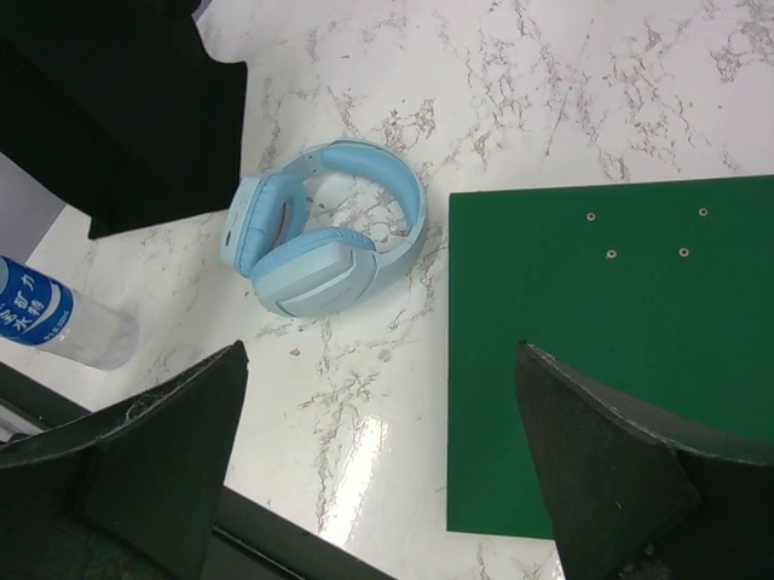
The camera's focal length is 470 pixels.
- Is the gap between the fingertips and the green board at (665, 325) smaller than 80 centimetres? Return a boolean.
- true
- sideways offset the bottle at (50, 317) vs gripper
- left 29.8 centimetres
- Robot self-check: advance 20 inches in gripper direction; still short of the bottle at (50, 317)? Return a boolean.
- false
